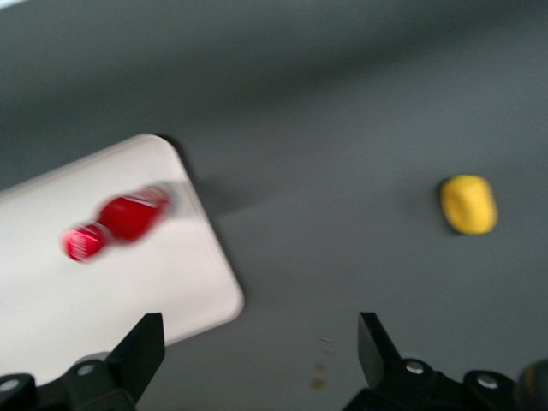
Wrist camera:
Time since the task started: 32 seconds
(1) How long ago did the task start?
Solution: The task started 32 seconds ago.
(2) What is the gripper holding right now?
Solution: The gripper isn't holding anything.
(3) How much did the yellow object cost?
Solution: Can't tell from the photo
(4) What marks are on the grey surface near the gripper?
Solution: A few small brownish spots
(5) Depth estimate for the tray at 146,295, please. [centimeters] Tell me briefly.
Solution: It's about 44.5cm away.
